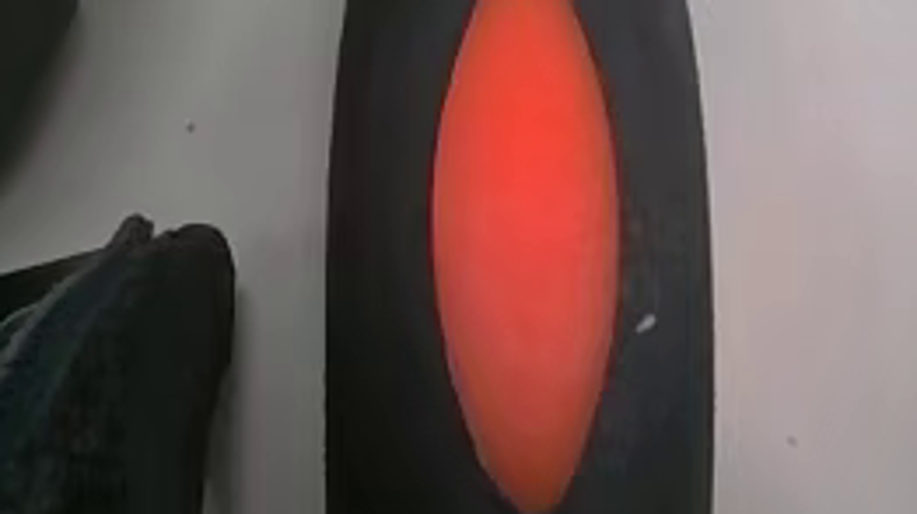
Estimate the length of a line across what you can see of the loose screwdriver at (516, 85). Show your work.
True size ≈ 2.3 cm
Edge pixels: (337, 85), (694, 85)
Apparent size = 694 − 337 = 357 px
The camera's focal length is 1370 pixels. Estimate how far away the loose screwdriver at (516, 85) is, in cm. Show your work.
Distance = focal length × true size ÷ apparent size = 1370 × 2.3 ÷ 357 = 8.8 cm
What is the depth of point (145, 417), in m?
0.08
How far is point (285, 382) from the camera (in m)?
0.10
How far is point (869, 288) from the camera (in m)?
0.10
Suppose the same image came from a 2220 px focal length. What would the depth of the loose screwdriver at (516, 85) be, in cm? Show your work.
Distance = focal length × true size ÷ apparent size = 2220 × 2.3 ÷ 357 = 14.3 cm
